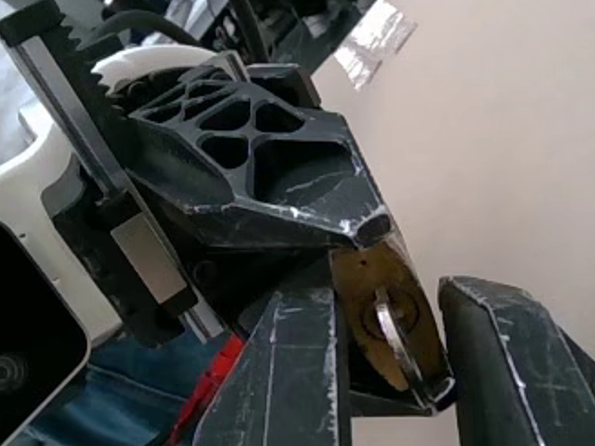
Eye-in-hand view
Camera distance of the small silvery key at column 396, row 339? Use a full sentence. Seen from the camera, the small silvery key at column 396, row 339 lies at a depth of 94 millimetres.
Let me know the depth of pixel column 416, row 31. Use a full sentence. In camera coordinates, pixel column 416, row 31 has a depth of 498 millimetres.
Is pixel column 412, row 399 at less than 200 millimetres from the camera? Return a boolean. True
Which has the larger distance to the camera, pixel column 78, row 281 or pixel column 282, row 292? Use a full sentence. Of pixel column 78, row 281 and pixel column 282, row 292, the one sitting further away is pixel column 78, row 281.
Need to know how much deeper pixel column 432, row 124 is than pixel column 142, row 53. Use a full sentence. How much farther pixel column 432, row 124 is than pixel column 142, row 53 from the camera: 220 millimetres.
How far does the camera sit from pixel column 82, row 352? Use a full sentence. In camera coordinates, pixel column 82, row 352 has a depth of 156 millimetres.
how far the small silvery key at column 396, row 339 from pixel column 412, row 399
Use a full sentence. Measured point to point, the small silvery key at column 396, row 339 and pixel column 412, row 399 are 13 millimetres apart.
